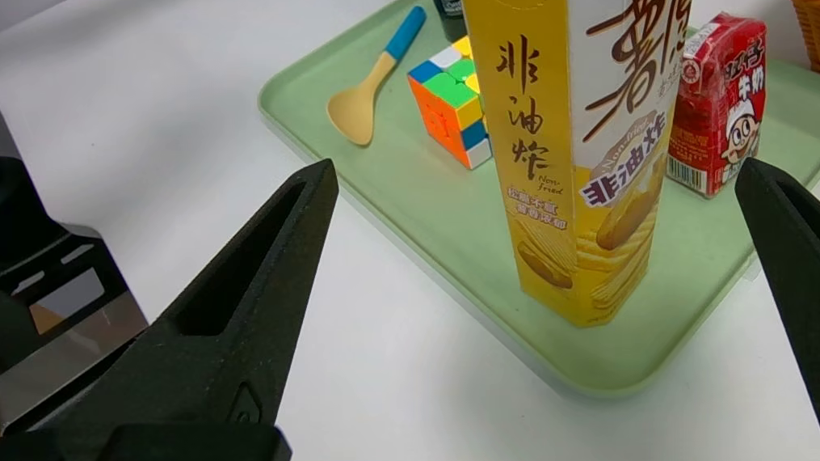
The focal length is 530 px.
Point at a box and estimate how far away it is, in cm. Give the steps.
Location: (721, 103)
Endpoints: (706, 196), (734, 16)
Apparent span = sqrt((734 - 706)^2 + (196 - 16)^2) = 182 px
Physical span ≈ 9.9 cm
Depth = focal length * physical span / apparent span = 530 * 9.9 / 182 = 28.8 cm
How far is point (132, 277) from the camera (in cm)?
35.0
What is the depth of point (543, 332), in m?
0.28
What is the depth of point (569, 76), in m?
0.14
